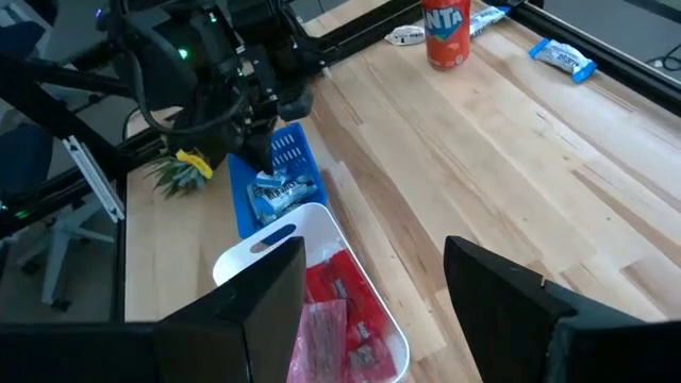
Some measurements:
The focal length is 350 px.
> In gripper-forward terms, how far away is the blue tray near 292,153 from the tips?
(a) 0.680 metres (b) 0.242 metres (c) 1.140 metres (d) 0.405 metres
d
> Distance from the end of the fingers to the white tray near 311,221, please.
(a) 0.283 metres (b) 0.129 metres (c) 0.622 metres
a
> Does the ray from the fingers go within 0.05 metres of the blue tray near 292,153?
(a) No (b) Yes
a
